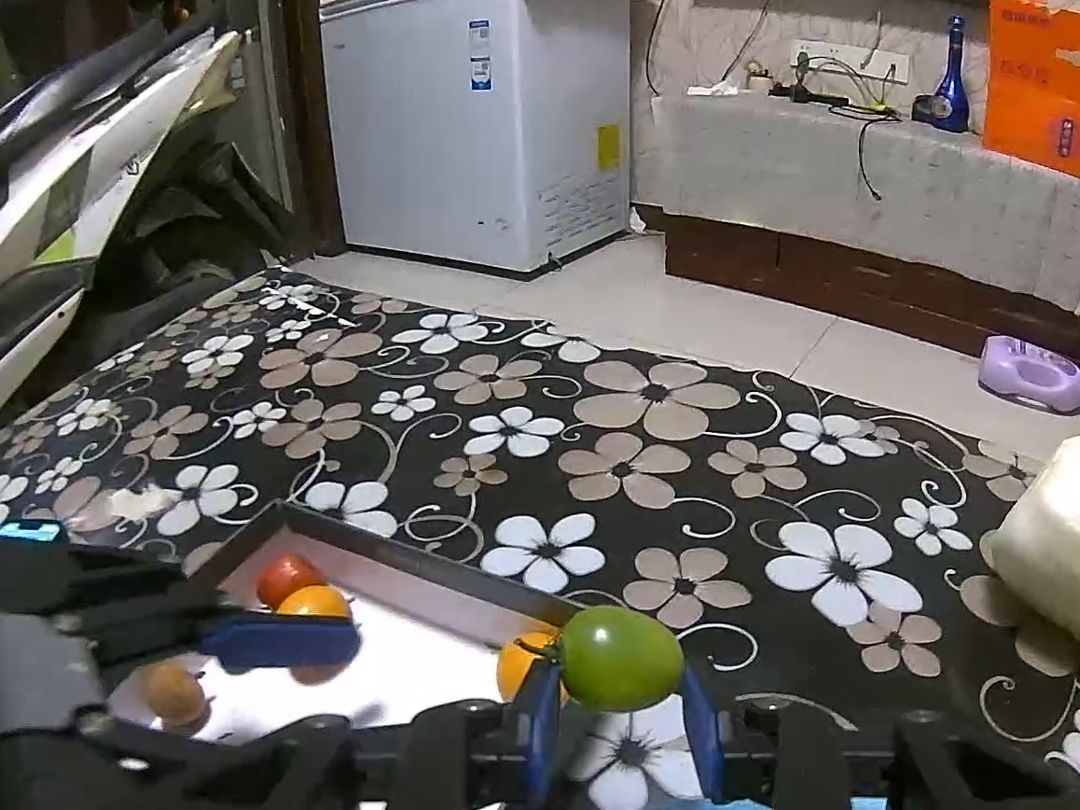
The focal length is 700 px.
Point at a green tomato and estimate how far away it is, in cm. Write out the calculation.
Position in the image: (623, 663)
Endpoints: (620, 607), (620, 711)
Apparent span = 711 - 607 = 104 px
Real span ~ 2.3 cm
Distance = focal length * real span / apparent span = 700 * 2.3 / 104 = 15.5 cm
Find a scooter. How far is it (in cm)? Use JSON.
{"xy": [94, 207], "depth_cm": 80.3}
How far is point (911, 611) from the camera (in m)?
0.299
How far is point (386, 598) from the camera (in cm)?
29.6
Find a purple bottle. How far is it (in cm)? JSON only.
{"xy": [1022, 371], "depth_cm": 131.0}
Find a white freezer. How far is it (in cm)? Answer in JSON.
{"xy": [477, 98], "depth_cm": 157.3}
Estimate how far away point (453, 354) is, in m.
0.504
